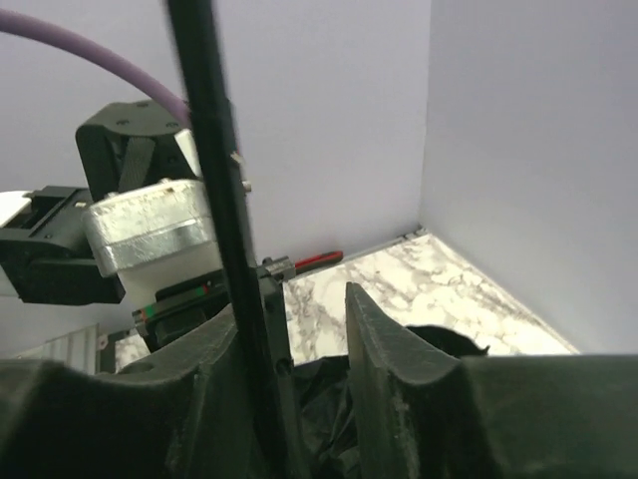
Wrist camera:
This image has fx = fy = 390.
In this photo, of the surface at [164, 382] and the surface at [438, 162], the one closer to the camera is the surface at [164, 382].
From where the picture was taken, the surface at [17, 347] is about 71.9 cm away.
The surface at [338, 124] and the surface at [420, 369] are 72.4 cm apart.
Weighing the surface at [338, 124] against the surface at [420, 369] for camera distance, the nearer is the surface at [420, 369].
